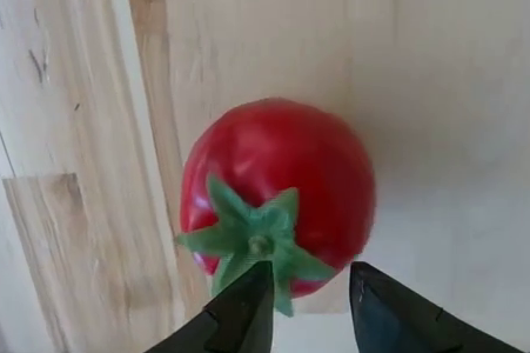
For pointing straight at the tomato @ (276, 146), is the needed shift up or down in the camera frame? Use a full sentence. To be aimed dead at the tomato @ (276, 146), I should move in my camera view up.
left or right of the gripper, the tomato @ (276, 146)? Use a full sentence. Relative to the gripper, the tomato @ (276, 146) is on the left.
